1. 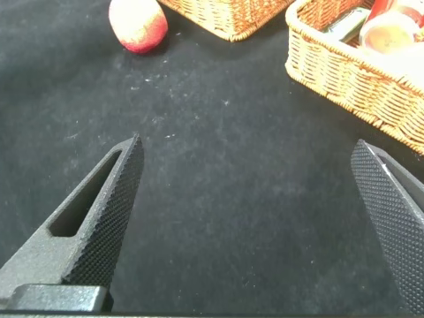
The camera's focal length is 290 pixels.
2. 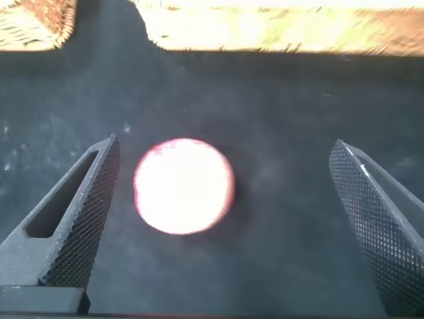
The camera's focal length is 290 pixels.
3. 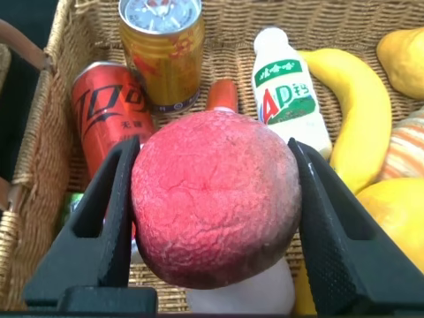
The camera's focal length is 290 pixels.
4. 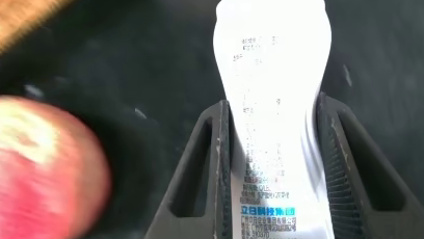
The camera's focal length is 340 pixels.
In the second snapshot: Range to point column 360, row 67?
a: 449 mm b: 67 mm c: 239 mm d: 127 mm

c

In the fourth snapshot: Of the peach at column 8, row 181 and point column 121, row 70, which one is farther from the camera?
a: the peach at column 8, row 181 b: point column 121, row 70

b

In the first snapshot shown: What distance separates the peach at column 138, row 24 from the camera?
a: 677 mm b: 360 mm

b

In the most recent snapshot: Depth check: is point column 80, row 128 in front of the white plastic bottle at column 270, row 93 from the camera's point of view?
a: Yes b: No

b

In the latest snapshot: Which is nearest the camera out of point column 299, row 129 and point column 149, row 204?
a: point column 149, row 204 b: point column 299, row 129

b

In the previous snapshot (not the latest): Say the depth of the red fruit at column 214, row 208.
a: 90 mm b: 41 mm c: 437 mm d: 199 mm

a

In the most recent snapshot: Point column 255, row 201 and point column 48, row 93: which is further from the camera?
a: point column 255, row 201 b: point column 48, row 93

b

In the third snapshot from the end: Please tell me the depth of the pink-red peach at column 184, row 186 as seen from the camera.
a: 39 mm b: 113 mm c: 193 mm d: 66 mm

c

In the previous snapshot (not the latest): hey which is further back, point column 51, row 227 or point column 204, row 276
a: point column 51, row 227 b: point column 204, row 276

a

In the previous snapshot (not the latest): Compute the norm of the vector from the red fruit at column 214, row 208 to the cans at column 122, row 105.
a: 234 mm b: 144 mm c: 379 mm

b

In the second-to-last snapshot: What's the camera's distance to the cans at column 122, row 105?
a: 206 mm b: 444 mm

a

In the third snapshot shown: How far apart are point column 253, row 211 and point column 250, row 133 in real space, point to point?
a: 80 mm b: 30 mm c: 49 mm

b

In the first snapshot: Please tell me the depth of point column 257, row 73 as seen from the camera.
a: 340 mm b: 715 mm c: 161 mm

a

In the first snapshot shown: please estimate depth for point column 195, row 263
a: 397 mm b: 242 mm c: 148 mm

b

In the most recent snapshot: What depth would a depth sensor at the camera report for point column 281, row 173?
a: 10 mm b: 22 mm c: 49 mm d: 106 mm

d

